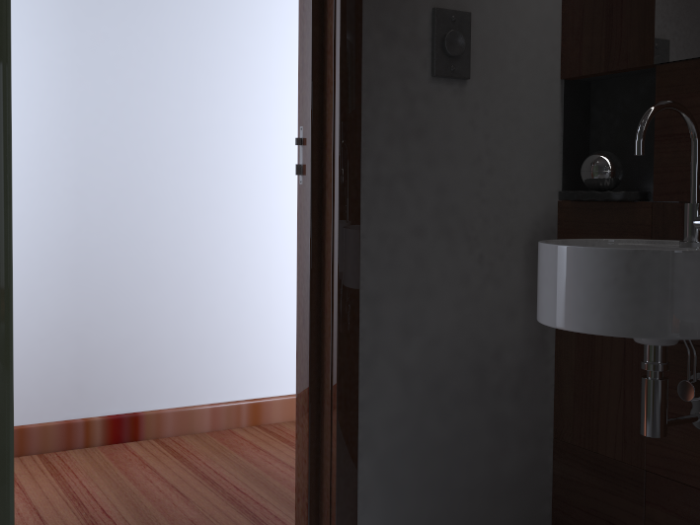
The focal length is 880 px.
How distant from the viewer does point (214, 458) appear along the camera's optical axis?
3.20 metres

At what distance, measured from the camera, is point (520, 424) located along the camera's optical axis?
230 centimetres

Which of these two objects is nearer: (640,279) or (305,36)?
(640,279)

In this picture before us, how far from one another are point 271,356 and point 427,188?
1.76 m

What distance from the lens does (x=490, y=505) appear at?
2270 millimetres

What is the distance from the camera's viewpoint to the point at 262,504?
2.73 metres

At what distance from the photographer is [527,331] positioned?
7.53ft

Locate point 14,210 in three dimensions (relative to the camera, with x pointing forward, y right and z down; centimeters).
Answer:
(314, -121, -19)

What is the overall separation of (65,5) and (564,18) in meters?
1.86

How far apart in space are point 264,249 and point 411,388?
5.36 feet

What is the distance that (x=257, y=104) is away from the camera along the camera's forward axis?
141 inches

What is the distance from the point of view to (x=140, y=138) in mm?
3343

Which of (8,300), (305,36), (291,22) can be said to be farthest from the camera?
(291,22)

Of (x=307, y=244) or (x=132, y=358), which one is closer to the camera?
(x=307, y=244)

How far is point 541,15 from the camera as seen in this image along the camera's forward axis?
7.36 feet

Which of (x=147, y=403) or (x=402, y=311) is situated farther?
(x=147, y=403)

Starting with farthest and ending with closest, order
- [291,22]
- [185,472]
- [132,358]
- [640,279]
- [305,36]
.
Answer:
[291,22], [132,358], [185,472], [305,36], [640,279]

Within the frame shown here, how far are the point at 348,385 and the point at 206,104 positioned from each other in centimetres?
179

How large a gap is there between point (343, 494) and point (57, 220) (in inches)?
67.8

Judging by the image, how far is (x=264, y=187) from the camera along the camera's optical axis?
11.9ft

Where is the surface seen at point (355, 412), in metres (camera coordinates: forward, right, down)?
(2.05, 0.01, 0.35)

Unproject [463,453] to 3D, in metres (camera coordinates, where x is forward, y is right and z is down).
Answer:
(2.22, 0.28, 0.48)

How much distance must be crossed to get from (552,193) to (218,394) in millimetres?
1813
